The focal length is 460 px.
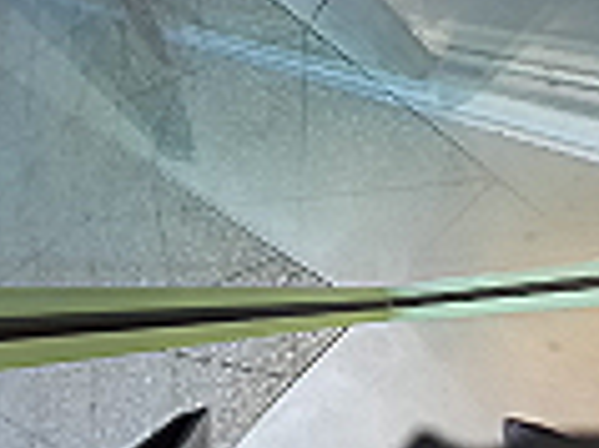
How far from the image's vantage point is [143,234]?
4.896 ft

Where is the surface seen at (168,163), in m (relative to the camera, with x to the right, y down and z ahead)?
(-0.421, -0.195, 1.462)

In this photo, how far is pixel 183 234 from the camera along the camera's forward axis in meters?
1.40

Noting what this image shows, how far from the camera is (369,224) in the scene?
1095mm

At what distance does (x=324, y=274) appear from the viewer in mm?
1134

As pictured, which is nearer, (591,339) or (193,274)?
(591,339)

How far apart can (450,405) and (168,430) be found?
4.096 ft

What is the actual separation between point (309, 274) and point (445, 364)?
47.4 centimetres

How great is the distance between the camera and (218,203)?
133.6 cm

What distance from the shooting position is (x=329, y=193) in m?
1.16

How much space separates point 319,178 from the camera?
3.892 ft

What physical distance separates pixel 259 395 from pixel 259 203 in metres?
0.64

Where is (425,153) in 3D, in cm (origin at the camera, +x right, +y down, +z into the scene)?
(28.9, -16.2, 104.7)

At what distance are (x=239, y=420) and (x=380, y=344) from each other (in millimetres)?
543

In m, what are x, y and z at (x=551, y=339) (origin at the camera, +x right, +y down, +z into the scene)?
(0.606, 0.280, 1.101)

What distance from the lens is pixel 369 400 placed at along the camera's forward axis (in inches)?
55.40

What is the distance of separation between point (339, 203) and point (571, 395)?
696 mm

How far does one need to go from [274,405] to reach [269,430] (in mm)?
79

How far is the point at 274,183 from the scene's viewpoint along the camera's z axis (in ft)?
4.12

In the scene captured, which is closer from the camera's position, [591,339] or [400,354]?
[591,339]
